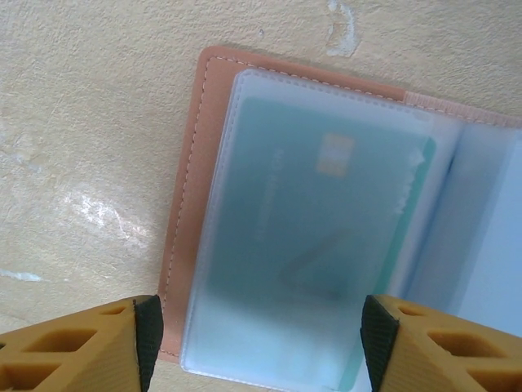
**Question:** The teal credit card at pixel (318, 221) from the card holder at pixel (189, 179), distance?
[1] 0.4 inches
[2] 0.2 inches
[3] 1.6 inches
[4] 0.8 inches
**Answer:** [3]

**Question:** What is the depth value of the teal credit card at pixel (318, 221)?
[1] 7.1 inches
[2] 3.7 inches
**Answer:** [2]

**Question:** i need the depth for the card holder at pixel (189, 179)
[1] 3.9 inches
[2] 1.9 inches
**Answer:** [1]

